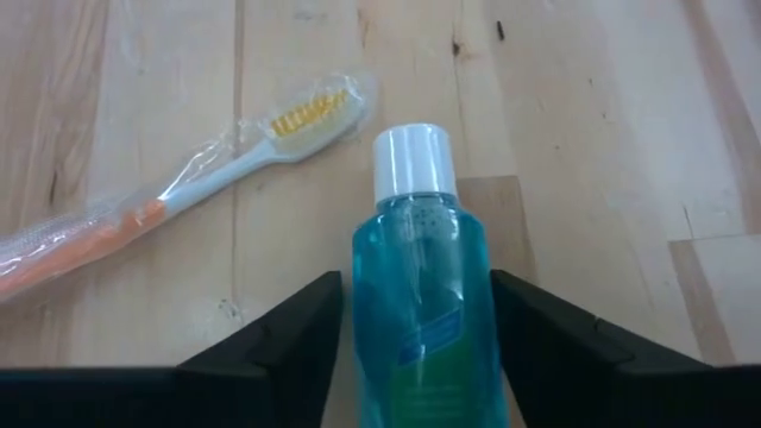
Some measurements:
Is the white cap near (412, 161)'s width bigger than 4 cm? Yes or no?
no
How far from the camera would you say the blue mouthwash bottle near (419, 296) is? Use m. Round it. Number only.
0.09
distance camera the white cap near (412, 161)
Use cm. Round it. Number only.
10
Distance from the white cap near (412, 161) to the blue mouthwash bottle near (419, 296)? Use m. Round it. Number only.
0.03
